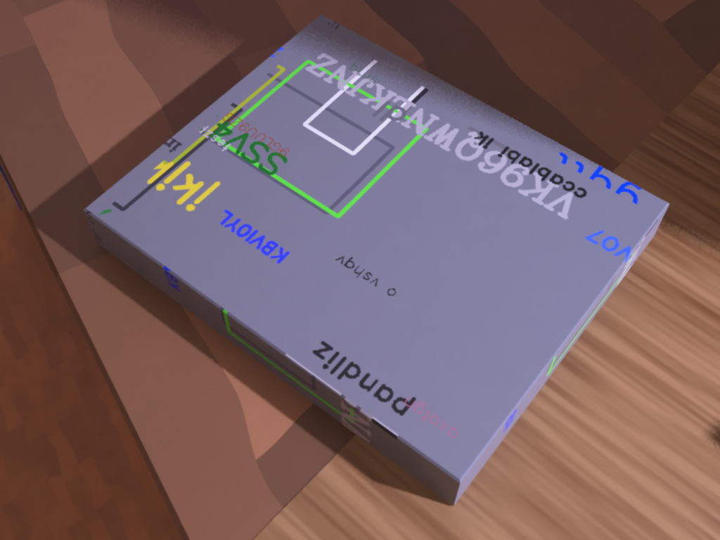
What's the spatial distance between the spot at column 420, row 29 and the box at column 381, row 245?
15.6 cm
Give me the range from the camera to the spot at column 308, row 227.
34.8 cm
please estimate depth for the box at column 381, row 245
34.4 cm
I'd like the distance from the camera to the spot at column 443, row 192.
35.9 cm
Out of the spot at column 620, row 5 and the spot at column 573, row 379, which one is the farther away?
the spot at column 620, row 5
